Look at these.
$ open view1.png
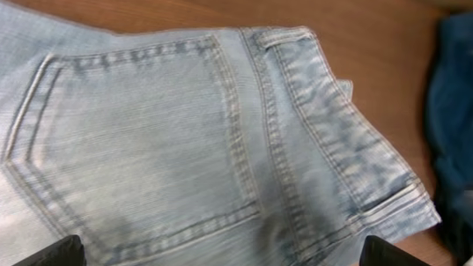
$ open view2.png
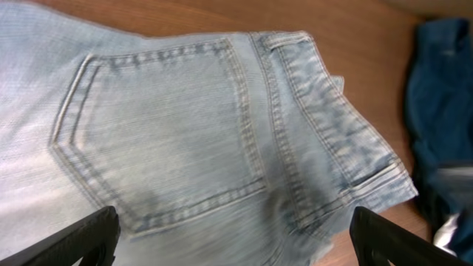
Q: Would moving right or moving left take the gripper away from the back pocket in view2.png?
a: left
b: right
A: b
